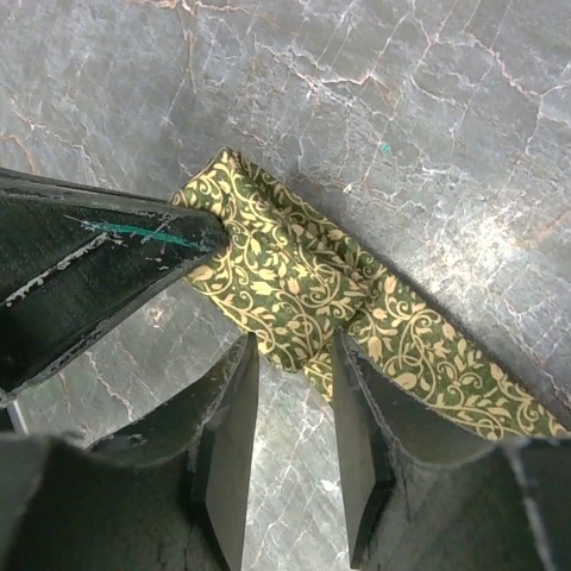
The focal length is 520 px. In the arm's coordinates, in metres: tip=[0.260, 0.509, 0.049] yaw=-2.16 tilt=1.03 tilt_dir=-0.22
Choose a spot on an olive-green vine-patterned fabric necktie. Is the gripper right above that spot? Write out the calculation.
Olive-green vine-patterned fabric necktie: pixel (296, 282)
Going straight down, the gripper lands at: (320, 341)
Offset right in the picture ≈ -0.006 m
Offset up in the picture ≈ 0.019 m
Picture right, in the arm's axes = (cos(yaw), sin(yaw)) = (cos(-2.16), sin(-2.16)) = (-0.556, -0.831)
Picture up, in the arm's axes = (-sin(yaw), cos(yaw)) = (0.831, -0.556)
Move = offset right × picture right + offset up × picture up = -0.006 × (-0.556, -0.831) + 0.019 × (0.831, -0.556) = (0.019, -0.006) m
Goal = tip + move = (0.260, 0.509) + (0.019, -0.006) = (0.279, 0.503) m
Length of the move = √(0.019² + (-0.006)²) = 0.01992 m
Lined up (within 0.02 m)? 0.01992 < 0.02, so yes
